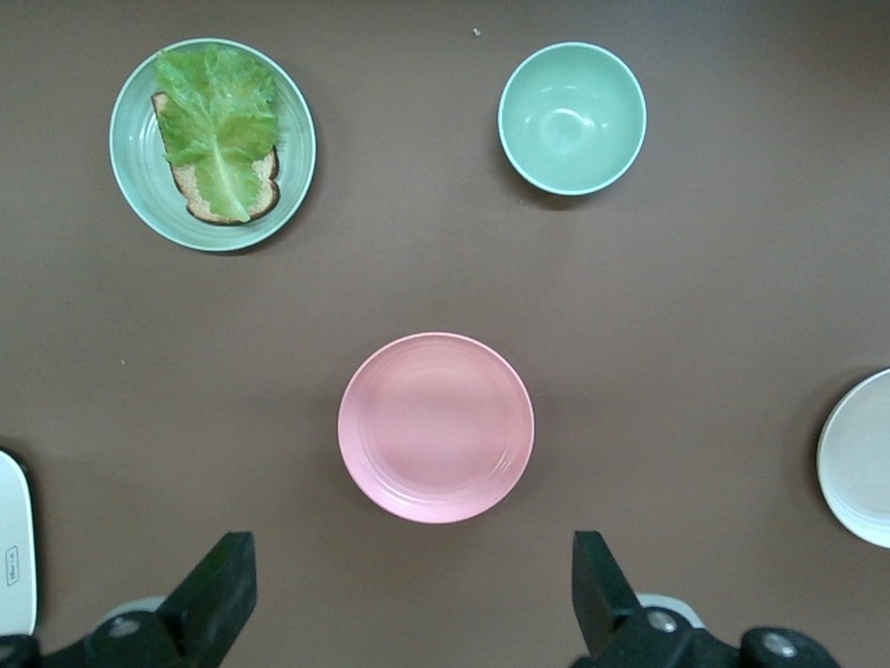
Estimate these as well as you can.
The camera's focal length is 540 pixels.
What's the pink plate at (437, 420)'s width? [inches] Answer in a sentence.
It measures about 7.7 in.
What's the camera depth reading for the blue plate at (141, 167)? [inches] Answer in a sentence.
It's 20.6 in away.
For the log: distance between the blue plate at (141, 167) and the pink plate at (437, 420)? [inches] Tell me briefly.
roughly 15.2 in
